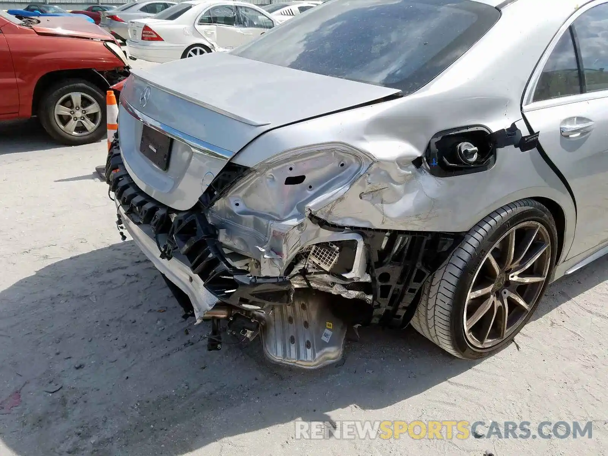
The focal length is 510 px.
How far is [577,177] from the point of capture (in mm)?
2672

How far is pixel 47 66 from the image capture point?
5.71 m

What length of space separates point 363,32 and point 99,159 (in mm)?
3954

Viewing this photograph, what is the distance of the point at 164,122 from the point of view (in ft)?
7.81

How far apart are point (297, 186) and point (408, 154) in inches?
19.5

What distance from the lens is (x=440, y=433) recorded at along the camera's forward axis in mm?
2408

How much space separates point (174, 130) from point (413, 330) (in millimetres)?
1805

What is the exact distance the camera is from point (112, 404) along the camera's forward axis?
2445 mm

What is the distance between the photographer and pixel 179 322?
3.02 m

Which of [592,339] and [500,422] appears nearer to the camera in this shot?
[500,422]

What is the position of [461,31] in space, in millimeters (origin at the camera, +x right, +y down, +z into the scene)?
(763, -949, 2457)

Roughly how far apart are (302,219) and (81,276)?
2.14 metres

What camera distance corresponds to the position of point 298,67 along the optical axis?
8.71 feet

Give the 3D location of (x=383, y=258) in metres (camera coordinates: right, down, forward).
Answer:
(0.35, 0.14, 2.27)

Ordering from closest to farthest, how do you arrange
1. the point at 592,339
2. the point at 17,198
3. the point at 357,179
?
the point at 357,179
the point at 592,339
the point at 17,198

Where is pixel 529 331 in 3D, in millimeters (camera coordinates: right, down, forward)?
(1384, 634, 3125)

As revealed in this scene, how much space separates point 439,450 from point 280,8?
16.6m

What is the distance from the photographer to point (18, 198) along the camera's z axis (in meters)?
4.58

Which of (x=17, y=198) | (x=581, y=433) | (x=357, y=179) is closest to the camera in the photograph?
(x=357, y=179)

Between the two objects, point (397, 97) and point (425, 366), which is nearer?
point (397, 97)

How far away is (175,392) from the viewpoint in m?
2.53

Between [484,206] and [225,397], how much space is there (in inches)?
61.0

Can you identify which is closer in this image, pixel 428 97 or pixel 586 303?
pixel 428 97
